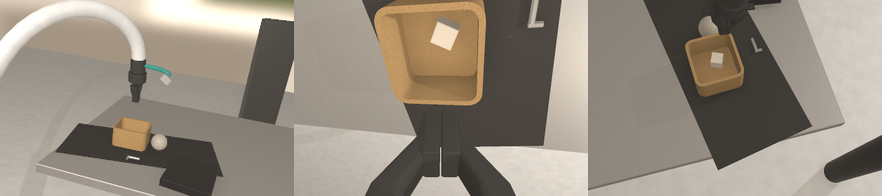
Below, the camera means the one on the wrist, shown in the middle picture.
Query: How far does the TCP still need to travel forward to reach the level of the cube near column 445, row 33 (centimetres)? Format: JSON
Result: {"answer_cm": 14.0}
